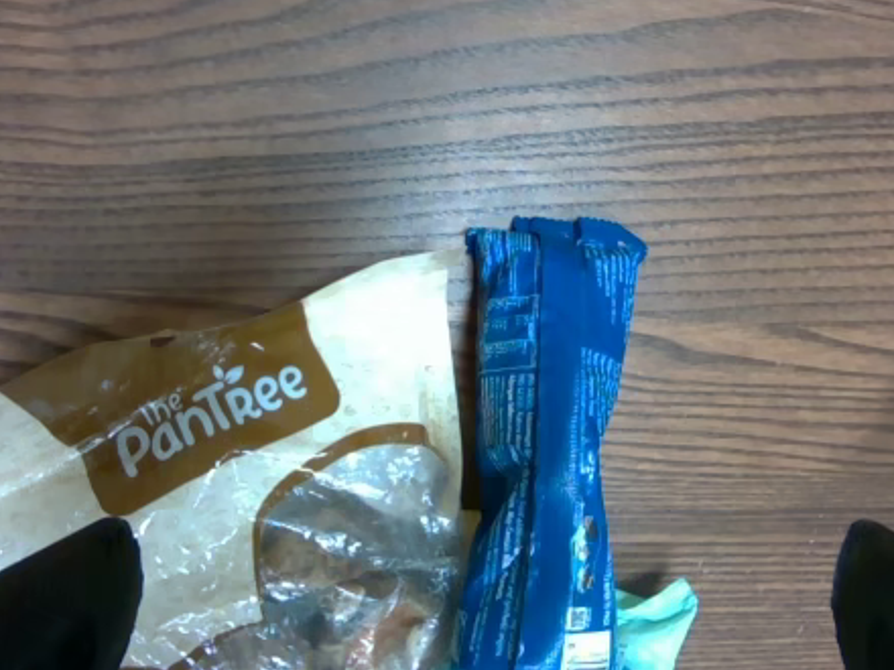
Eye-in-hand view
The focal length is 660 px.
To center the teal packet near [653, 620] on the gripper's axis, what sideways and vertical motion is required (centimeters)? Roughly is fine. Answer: right: 6, then down: 13
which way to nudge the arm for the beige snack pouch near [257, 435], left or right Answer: left
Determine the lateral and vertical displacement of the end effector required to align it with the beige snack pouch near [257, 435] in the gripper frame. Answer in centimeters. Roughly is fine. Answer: left: 6, then down: 4
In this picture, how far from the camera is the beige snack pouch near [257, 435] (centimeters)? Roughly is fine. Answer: 19
